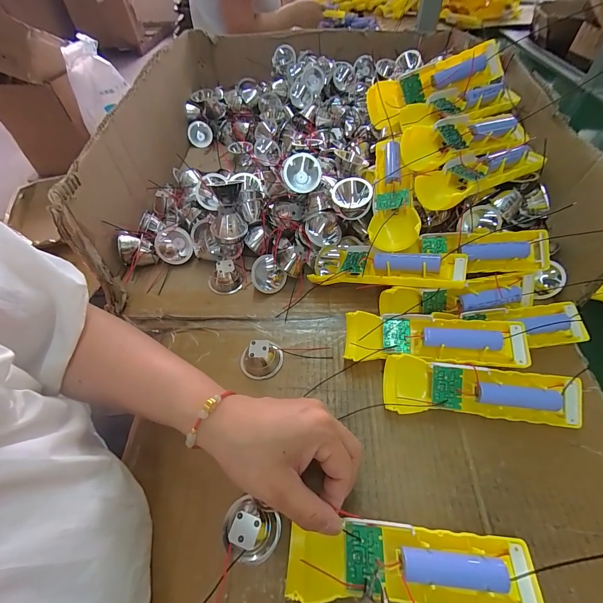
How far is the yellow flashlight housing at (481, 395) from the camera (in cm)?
27.6
